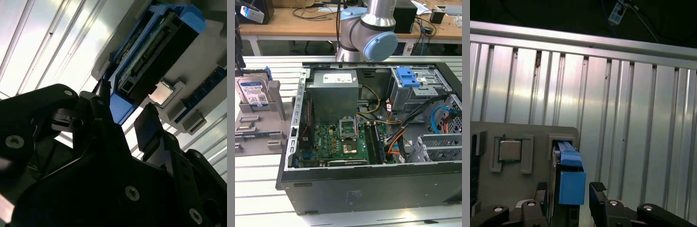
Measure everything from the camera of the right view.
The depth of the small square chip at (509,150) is 29.0 centimetres.
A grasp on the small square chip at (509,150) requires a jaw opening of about 3.1 centimetres.
